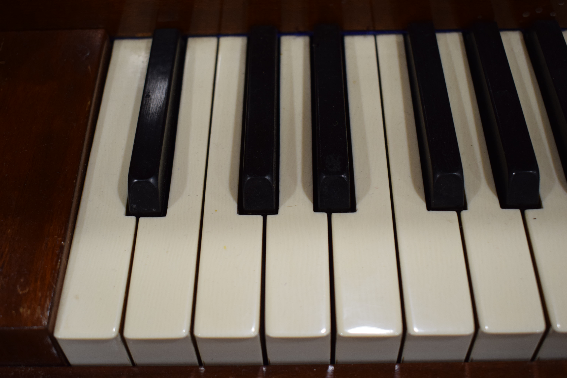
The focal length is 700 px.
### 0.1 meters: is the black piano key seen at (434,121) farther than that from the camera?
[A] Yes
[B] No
A

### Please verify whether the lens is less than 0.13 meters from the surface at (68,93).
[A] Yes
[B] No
B

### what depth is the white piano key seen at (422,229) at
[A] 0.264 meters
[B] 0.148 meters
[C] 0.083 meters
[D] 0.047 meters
A

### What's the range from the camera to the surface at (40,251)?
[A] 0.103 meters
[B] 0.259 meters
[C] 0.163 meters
B

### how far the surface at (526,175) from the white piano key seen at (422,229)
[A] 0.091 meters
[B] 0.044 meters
B

